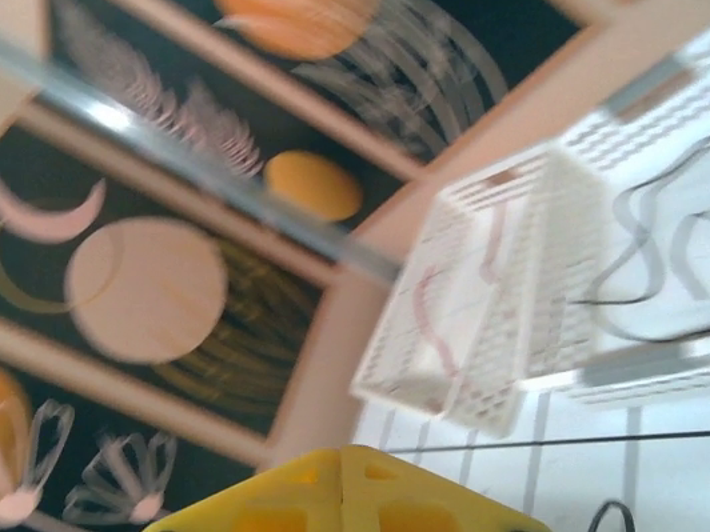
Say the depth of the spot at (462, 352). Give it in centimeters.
68.3
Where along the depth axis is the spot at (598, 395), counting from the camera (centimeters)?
41.8
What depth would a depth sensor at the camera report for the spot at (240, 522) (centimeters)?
7.0
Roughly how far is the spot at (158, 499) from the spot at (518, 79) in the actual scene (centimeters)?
76.2
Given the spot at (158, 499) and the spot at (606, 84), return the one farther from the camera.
spot at (158, 499)
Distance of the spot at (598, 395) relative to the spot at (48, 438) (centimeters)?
71.0
